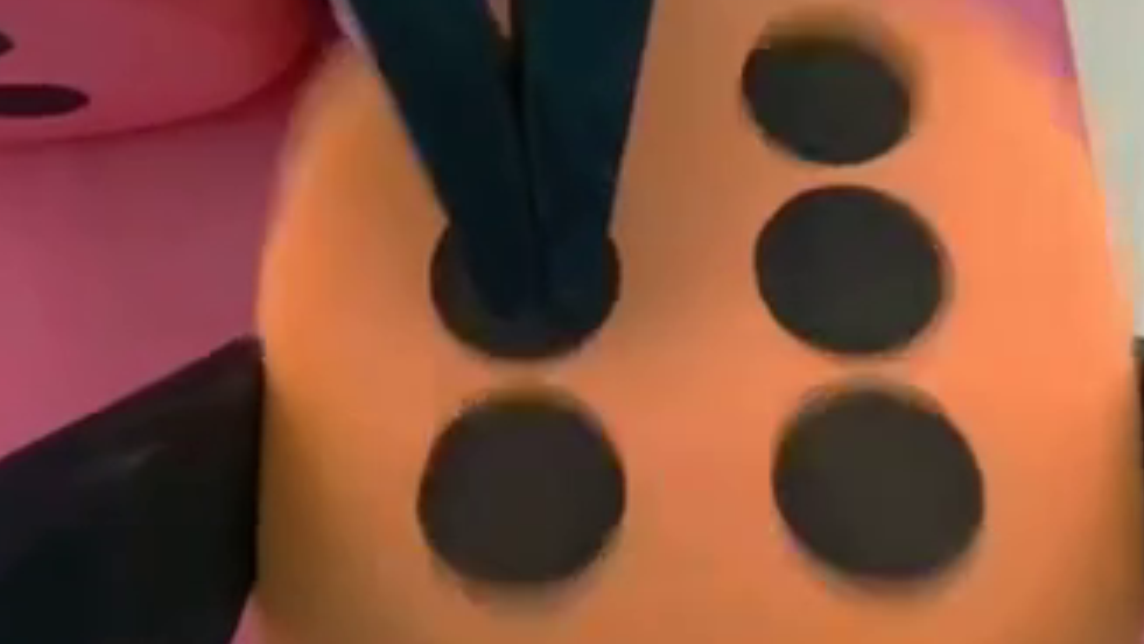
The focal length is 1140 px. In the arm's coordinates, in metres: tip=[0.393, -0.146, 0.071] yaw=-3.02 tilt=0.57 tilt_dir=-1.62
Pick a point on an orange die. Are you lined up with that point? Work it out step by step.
Orange die: pixel (690, 397)
Where the gripper would land: (706, 390)
Offset right in the image: about -0.004 m
Offset up in the image: about -0.002 m
Image right, in the arm's axes = (cos(yaw), sin(yaw)) = (cos(-3.02), sin(-3.02)) = (-0.993, -0.121)
Image up, in the arm's axes = (-sin(yaw), cos(yaw)) = (0.121, -0.993)
Move = offset right * image right + offset up * image up = -0.004 * (-0.993, -0.121) + (-0.002) * (0.121, -0.993) = (0.004, 0.002) m
Target = tip + move = (0.393, -0.146) + (0.004, 0.002) = (0.397, -0.144) m
Length of the move = sqrt(0.004^2 + 0.002^2) = 0.004 m
Lined up (within 0.02 m)? 0.004 < 0.02, so yes
